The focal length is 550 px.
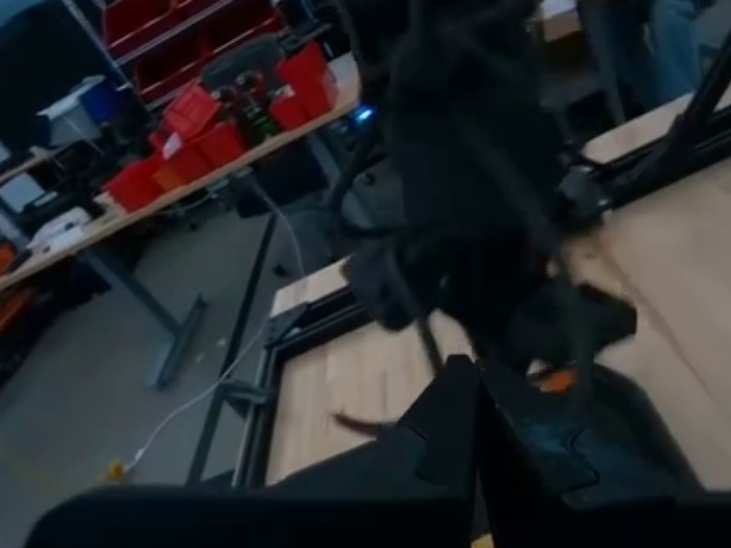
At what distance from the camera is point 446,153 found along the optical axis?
218mm

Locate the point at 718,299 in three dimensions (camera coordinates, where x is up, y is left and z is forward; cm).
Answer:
(-2.1, -29.2, 42.0)

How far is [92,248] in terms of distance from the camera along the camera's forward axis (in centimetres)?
270.5

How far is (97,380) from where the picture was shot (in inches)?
126.70

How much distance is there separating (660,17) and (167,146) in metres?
1.825

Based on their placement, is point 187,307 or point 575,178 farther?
point 187,307

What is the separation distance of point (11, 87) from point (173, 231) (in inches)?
60.59

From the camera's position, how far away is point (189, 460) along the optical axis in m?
2.189

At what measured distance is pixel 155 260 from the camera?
447.3cm

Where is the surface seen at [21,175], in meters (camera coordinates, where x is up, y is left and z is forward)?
(0.760, 2.652, 4.633)

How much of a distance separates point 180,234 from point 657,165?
4500mm

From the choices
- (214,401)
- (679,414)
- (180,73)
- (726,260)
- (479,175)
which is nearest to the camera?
(479,175)

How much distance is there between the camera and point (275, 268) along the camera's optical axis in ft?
10.500

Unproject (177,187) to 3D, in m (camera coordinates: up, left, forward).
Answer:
(0.326, 0.704, 2.194)

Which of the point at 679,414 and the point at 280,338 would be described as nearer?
the point at 679,414

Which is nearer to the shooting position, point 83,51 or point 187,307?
point 187,307

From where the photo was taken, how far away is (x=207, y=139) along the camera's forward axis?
2.098 meters

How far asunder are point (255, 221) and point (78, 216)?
5.258 ft

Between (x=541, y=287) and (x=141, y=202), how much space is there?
7.337 feet

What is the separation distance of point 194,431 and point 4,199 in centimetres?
344.7

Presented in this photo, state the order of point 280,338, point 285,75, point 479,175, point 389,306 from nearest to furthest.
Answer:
point 479,175 < point 389,306 < point 280,338 < point 285,75

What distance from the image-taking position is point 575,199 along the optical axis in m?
0.586

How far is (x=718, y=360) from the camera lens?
0.378 m
